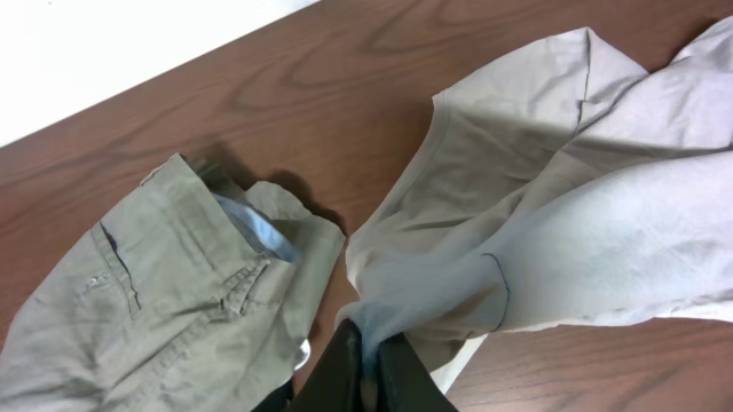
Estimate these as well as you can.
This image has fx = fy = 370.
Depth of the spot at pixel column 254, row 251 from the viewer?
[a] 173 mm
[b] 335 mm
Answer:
b
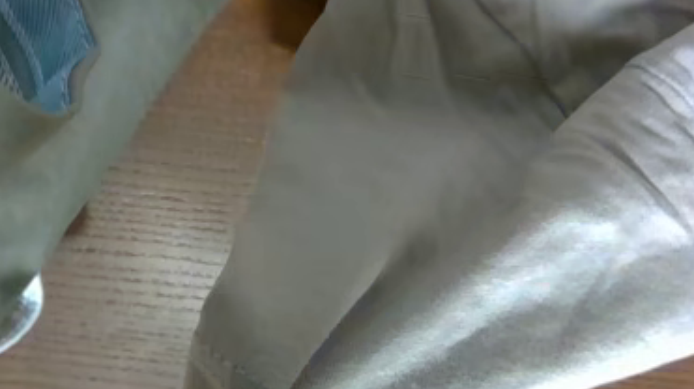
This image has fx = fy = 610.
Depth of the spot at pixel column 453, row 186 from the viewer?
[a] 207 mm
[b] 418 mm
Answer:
a
